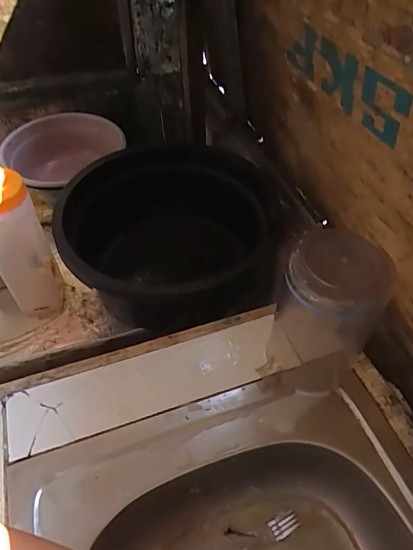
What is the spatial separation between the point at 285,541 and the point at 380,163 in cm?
50.5

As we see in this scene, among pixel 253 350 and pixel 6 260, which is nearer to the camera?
pixel 253 350

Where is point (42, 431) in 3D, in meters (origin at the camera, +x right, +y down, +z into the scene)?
(-0.210, 0.201, 0.521)

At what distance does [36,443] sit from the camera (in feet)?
1.662

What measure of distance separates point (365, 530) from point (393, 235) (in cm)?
40.2

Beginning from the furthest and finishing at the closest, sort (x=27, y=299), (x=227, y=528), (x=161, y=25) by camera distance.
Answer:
(x=161, y=25), (x=27, y=299), (x=227, y=528)

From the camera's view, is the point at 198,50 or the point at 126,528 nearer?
the point at 126,528

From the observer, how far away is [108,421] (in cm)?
52.6

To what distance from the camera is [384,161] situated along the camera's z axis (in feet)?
1.697

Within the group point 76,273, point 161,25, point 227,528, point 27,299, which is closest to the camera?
point 227,528

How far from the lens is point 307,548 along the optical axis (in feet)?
1.713

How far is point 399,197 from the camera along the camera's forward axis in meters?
0.506

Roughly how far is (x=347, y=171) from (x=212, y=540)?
0.547m

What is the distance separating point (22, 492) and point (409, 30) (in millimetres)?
646

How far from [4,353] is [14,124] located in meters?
0.788

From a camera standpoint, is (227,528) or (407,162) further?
(227,528)

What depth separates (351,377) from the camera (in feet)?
1.839

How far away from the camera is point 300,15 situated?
1.930 ft

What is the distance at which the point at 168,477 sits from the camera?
0.485 m

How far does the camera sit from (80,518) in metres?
0.453

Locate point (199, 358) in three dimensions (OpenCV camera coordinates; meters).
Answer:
(-0.010, 0.120, 0.585)

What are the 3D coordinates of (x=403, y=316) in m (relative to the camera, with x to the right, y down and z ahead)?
(0.276, 0.058, 0.573)

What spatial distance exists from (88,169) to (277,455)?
67.3 cm
